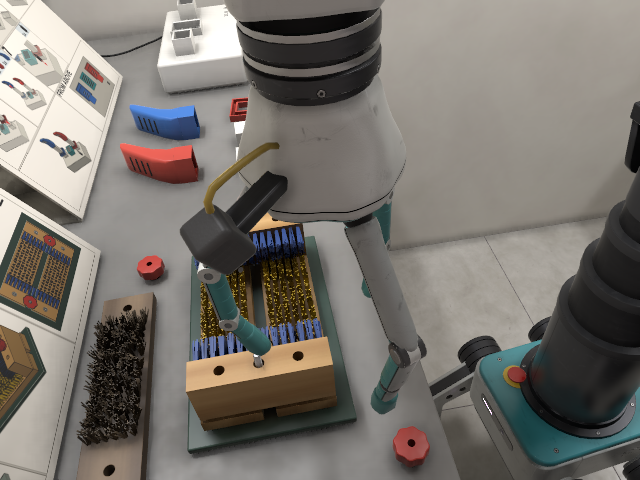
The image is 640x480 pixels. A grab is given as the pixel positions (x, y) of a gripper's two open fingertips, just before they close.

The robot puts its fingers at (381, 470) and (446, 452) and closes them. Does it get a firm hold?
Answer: Yes

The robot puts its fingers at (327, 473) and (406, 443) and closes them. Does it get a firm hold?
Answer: No

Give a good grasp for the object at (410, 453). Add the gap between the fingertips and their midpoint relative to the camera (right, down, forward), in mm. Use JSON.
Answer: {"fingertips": [[380, 444], [441, 458]], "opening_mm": 52, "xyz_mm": [76, 178, 428]}

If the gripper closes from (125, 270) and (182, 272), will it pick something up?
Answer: Yes

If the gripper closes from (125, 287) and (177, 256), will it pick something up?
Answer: Yes

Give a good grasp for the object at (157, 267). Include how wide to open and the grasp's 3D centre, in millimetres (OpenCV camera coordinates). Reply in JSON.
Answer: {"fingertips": [[131, 281], [173, 263]], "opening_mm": 51, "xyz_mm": [-197, 38, 599]}

